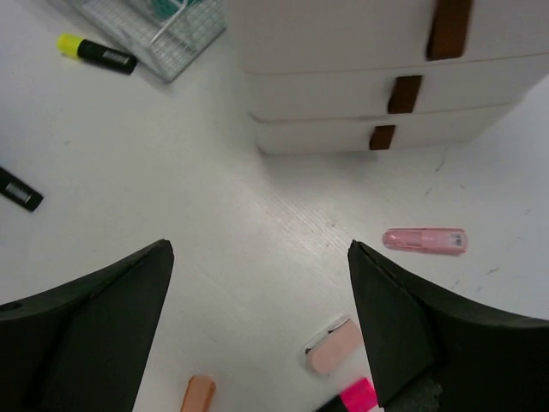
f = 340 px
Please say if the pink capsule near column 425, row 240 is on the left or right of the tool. right
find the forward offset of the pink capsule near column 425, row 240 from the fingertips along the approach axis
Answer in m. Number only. 0.120
